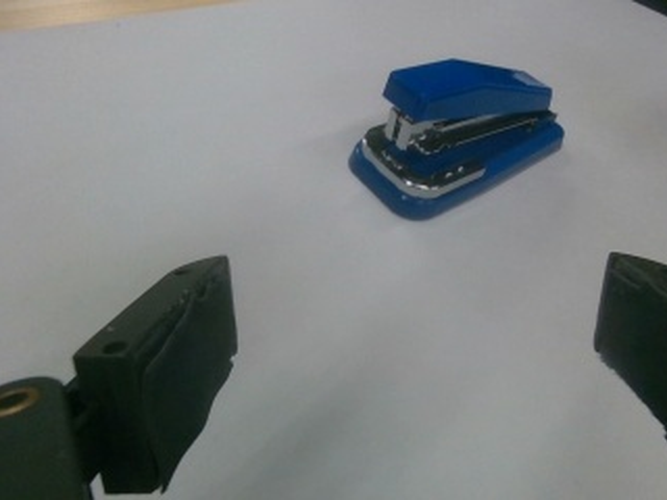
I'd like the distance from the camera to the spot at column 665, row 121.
307 millimetres
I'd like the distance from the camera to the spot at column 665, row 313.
70 millimetres
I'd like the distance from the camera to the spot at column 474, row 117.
225 millimetres
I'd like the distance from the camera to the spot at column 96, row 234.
193 millimetres
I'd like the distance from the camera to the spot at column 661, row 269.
78 millimetres
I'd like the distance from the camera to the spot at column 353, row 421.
151 millimetres
